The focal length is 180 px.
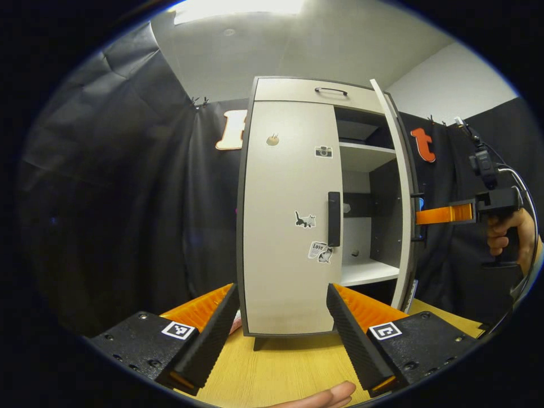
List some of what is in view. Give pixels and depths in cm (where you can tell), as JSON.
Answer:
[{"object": "wooden table", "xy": [284, 369]}, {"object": "shoe cabinet", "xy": [313, 209], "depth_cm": 42.8}]

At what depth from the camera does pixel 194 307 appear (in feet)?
0.317

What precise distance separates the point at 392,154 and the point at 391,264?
0.444 meters

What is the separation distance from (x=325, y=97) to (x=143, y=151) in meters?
0.668

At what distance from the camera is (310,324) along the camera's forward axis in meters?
0.415

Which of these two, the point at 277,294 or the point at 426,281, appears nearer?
the point at 277,294

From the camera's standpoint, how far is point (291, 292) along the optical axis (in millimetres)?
416

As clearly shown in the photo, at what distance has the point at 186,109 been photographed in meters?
0.776

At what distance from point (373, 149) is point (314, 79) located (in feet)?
1.161

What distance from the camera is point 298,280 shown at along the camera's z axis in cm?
41.7

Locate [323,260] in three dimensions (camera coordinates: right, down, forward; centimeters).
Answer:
(12.8, 16.0, 41.8)

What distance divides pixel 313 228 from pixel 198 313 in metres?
0.364

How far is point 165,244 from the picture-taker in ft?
2.253

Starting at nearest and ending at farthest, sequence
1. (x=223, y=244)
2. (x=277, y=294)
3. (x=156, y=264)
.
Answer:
(x=277, y=294), (x=156, y=264), (x=223, y=244)

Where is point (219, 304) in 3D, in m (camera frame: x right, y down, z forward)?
(-0.039, 0.081, 0.108)

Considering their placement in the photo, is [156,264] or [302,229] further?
[156,264]

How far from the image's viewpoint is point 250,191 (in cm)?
43.4

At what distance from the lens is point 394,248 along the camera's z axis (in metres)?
0.518
